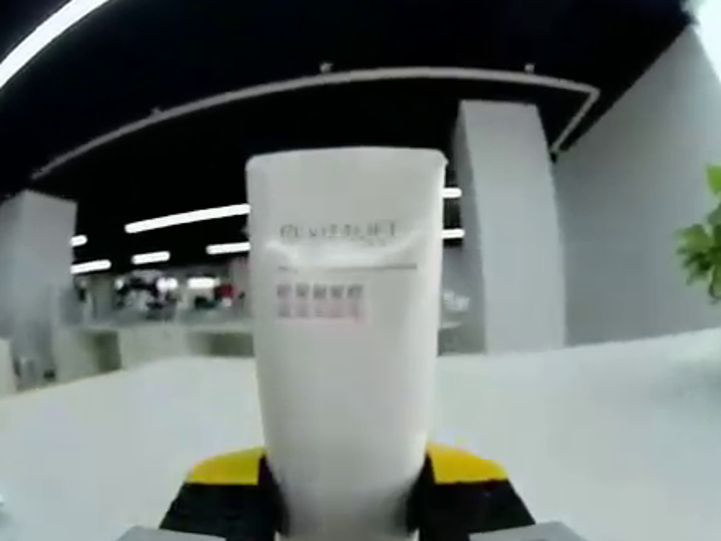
Question: Between the spot at (x=594, y=279) and the spot at (x=281, y=376), how far is it in centimeters? Roughly is fine. Number only.
Answer: 357

Question: Between the spot at (x=226, y=384) and the spot at (x=371, y=527), how far is it in centimeters? Roughly is fine. Number only.
Answer: 65

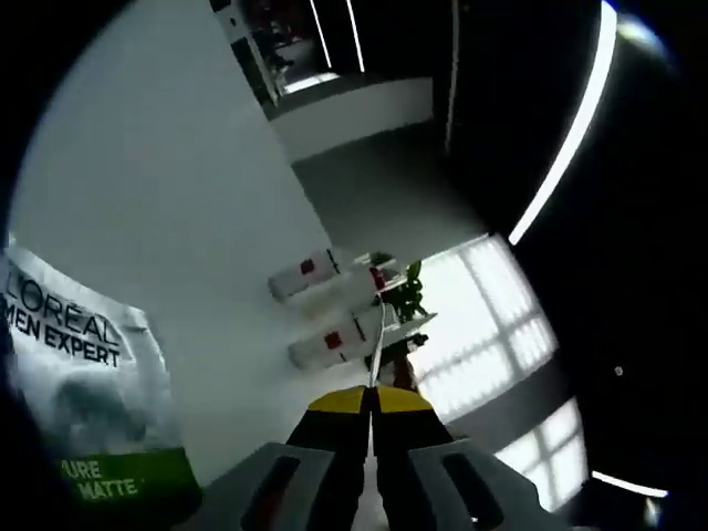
Question: Between the spot at (x=407, y=168) and the spot at (x=389, y=227), how far is it in centimeters? Roughly is fine. Number only.
Answer: 105

Question: Between the spot at (x=298, y=410) and the spot at (x=365, y=76), how far is it in centimeters? Roughly is fine. Number only.
Answer: 321

